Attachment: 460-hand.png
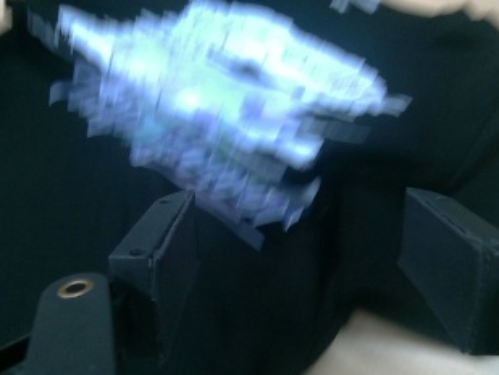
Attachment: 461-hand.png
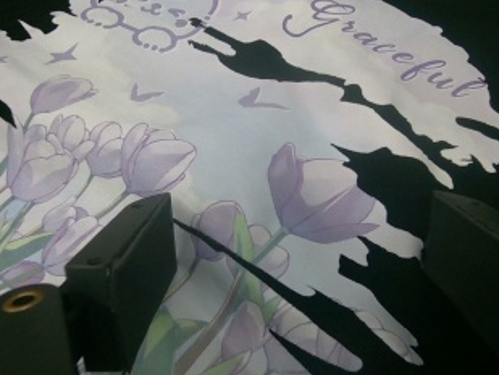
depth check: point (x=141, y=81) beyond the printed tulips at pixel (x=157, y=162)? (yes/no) Yes
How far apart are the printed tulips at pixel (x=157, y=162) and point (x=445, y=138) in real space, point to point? 10.1 cm
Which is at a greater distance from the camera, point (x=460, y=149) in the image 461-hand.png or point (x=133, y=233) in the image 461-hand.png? Point (x=460, y=149) in the image 461-hand.png
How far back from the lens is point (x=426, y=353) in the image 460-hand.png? 15.7 cm
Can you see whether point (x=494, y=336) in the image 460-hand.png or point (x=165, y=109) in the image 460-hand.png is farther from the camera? Point (x=165, y=109) in the image 460-hand.png
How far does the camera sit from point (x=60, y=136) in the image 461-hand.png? 13.8 cm
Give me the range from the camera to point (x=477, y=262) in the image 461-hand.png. 7.4 cm
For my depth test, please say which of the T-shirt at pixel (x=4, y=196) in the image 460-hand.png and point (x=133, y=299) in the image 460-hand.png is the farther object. The T-shirt at pixel (x=4, y=196) in the image 460-hand.png
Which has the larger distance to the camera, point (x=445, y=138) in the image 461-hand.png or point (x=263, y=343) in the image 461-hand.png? Point (x=445, y=138) in the image 461-hand.png
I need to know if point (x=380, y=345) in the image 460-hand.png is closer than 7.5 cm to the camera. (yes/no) No
